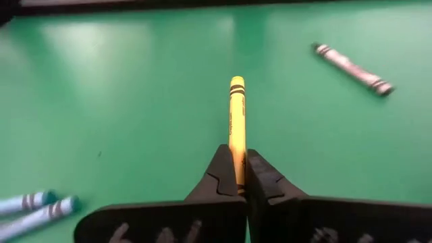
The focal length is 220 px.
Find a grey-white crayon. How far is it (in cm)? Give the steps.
Position in the image: (351, 69)
Opposite edges: (313, 45), (390, 92)
Apparent size = sqrt((390 - 313)^2 + (92 - 45)^2) = 90 px
Actual size: about 8.8 cm
Distance = focal length * actual size / apparent size = 220 * 8.8 / 90 = 21.5 cm
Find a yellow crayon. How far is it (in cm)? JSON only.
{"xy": [235, 118], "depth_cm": 11.6}
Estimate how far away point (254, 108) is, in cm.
18.0
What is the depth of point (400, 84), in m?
0.192
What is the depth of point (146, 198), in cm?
13.5
